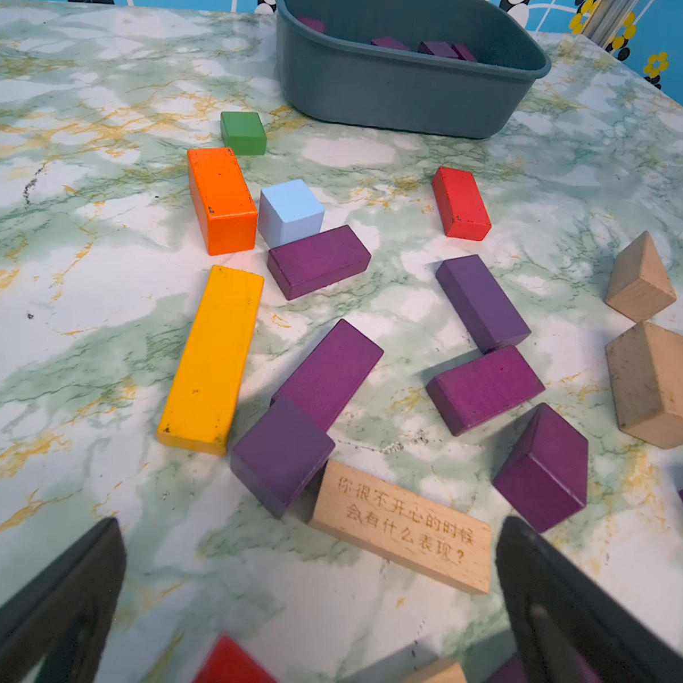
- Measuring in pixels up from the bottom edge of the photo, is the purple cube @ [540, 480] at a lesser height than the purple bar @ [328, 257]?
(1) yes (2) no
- 1
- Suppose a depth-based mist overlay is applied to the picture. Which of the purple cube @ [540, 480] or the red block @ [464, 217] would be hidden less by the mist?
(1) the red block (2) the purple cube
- 2
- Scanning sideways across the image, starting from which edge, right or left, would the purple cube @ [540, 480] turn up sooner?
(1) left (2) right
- 2
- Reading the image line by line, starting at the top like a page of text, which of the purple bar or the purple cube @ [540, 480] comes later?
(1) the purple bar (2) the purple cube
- 2
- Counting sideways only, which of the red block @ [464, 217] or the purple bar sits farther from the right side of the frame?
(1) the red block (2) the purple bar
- 2
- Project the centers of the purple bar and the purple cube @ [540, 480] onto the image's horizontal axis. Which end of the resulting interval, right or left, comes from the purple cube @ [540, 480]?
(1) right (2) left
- 1
